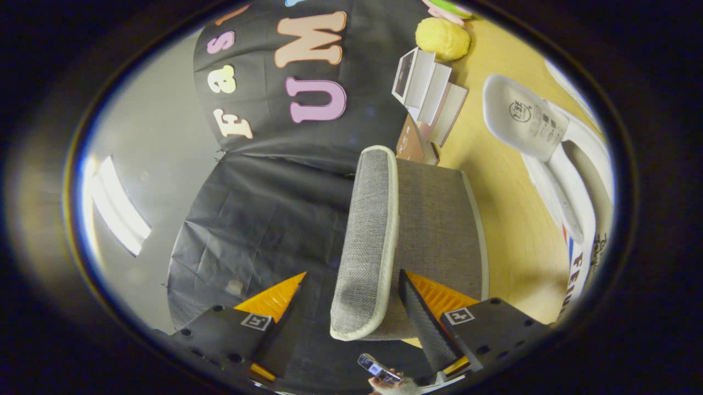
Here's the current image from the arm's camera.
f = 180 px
The straight-line distance between the surface at (403, 326) and the surface at (251, 311) is 11.9cm.
In this image, the surface at (321, 186) is behind the surface at (403, 326) by roughly 99.1cm.
The surface at (399, 203) sits 19.9cm from the camera.
Out of the surface at (359, 131) and the surface at (251, 311), closest to the camera is the surface at (251, 311).
